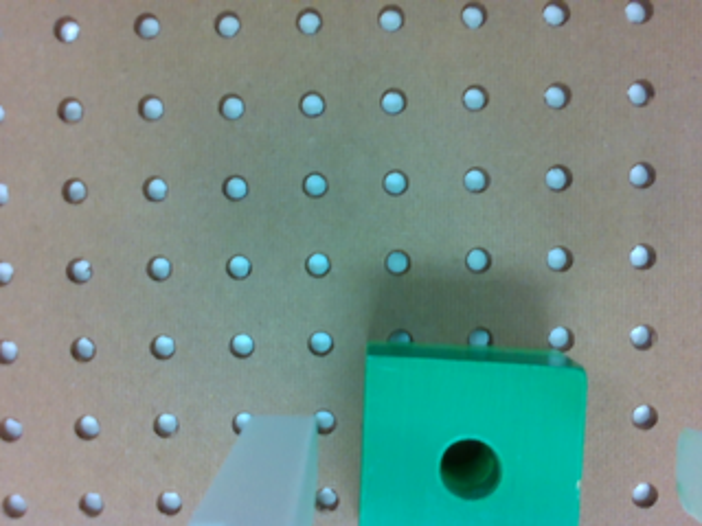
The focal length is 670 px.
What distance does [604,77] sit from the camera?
208 mm

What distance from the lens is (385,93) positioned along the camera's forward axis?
0.210 metres

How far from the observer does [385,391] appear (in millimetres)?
183

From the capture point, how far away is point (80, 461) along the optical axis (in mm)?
218

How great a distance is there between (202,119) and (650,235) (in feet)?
0.472

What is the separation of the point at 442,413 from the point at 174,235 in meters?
0.099

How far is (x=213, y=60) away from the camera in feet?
0.690

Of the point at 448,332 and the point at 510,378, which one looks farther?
the point at 448,332

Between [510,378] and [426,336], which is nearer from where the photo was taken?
[510,378]

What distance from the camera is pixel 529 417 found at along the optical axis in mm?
182

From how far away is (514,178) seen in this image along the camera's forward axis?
0.689 feet

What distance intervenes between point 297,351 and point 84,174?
87mm

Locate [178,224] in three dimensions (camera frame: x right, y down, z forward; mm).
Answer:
(-55, -12, 213)

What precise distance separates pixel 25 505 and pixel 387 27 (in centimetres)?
19.2

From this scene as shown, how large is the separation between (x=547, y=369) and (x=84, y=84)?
18.4 cm

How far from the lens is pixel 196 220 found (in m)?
0.213

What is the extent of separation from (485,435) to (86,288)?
0.130 meters

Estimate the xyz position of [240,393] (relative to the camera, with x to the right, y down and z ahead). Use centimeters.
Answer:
(-3.6, 4.2, 21.5)

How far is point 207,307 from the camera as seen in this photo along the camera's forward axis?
21.4 cm

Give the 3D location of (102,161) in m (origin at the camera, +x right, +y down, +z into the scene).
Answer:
(-0.079, -0.032, 0.213)
